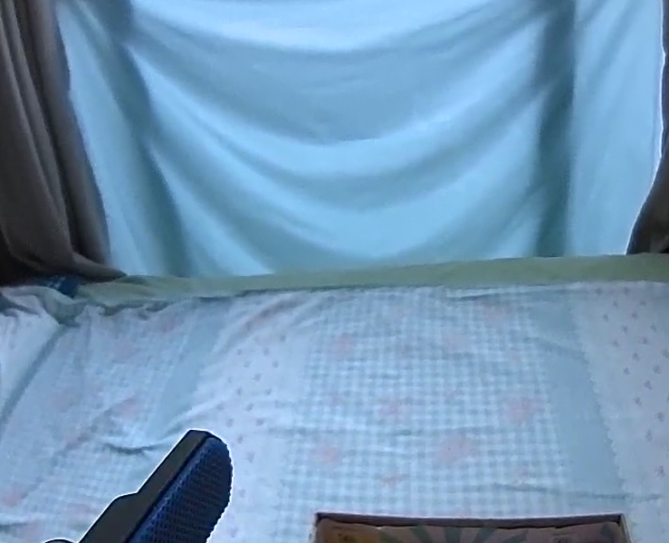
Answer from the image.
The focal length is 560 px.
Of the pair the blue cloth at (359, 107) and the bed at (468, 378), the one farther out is the blue cloth.
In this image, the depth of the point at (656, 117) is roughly 95.7 centimetres.
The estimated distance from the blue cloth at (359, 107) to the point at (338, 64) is 9.7 centimetres.
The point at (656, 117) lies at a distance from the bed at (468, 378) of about 68.2 centimetres.
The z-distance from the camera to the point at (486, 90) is 100.8 centimetres.
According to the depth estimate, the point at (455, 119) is 105.0 centimetres from the camera.
